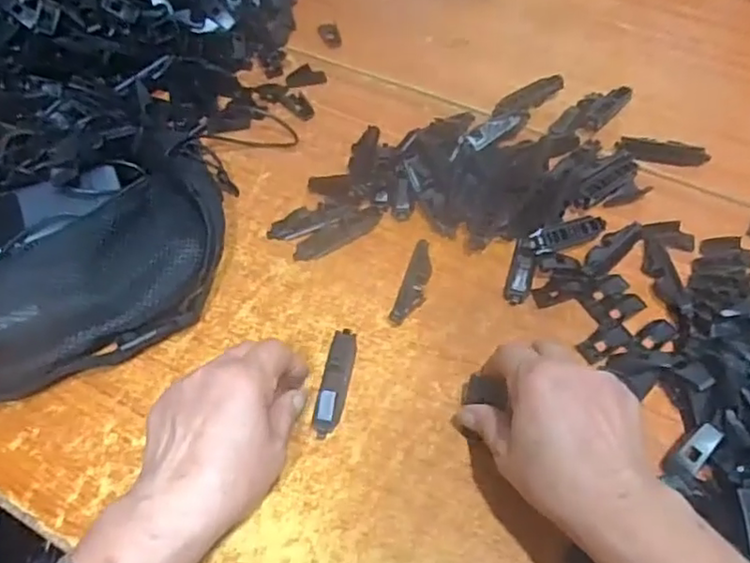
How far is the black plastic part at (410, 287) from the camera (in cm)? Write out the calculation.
Edge pixels: (427, 241), (396, 325)
Real size ≈ 7.0 cm
Apparent size = sqrt((427 - 396)^2 + (325 - 241)^2) = 90 px
Focal length ≈ 630 px
Distance = focal length * real size / apparent size = 630 * 7.0 / 90 = 49.0 cm
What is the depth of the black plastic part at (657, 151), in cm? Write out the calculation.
Edge pixels: (615, 145), (710, 158)
Real size ≈ 8.8 cm
Apparent size = sqrt((710 - 615)^2 + (158 - 145)^2) = 96 px
Distance = focal length * real size / apparent size = 630 * 8.8 / 96 = 57.8 cm
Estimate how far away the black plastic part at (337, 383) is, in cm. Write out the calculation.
Edge pixels: (348, 329), (322, 437)
Real size ≈ 7.9 cm
Apparent size = sqrt((348 - 322)^2 + (437 - 329)^2) = 111 px
Distance = focal length * real size / apparent size = 630 * 7.9 / 111 = 44.8 cm
